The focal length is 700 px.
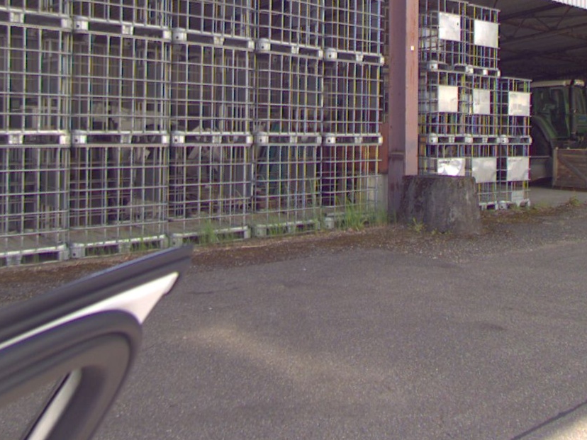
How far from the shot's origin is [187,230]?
8.27 metres

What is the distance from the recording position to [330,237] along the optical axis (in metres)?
9.21

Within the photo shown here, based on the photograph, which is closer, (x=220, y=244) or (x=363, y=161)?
(x=220, y=244)

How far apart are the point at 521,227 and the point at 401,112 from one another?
2400 millimetres

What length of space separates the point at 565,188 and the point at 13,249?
1385cm

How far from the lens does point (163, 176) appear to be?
8.05 meters

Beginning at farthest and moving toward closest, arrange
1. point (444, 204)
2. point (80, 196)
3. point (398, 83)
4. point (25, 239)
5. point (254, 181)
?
point (398, 83)
point (444, 204)
point (254, 181)
point (80, 196)
point (25, 239)

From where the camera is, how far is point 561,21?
24.4 m

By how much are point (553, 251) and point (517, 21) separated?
16729mm

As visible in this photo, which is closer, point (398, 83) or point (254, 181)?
point (254, 181)

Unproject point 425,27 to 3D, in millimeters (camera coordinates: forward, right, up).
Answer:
(12752, 2426, 3404)

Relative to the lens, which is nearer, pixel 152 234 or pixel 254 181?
pixel 152 234

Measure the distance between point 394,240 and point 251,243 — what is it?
183 centimetres

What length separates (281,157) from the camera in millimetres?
9113

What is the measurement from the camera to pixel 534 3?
2153 cm

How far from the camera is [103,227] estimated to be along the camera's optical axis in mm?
7766

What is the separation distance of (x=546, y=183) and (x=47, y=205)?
46.5 feet

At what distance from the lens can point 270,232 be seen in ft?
29.5

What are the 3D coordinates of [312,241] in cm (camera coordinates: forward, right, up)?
(882, 23, -25)

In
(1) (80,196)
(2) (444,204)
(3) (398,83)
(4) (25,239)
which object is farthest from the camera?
(3) (398,83)

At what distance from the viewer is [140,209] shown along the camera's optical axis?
9.38 metres

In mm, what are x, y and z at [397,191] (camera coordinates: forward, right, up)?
(10985, 1594, 430)

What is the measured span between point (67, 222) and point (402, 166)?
16.6ft
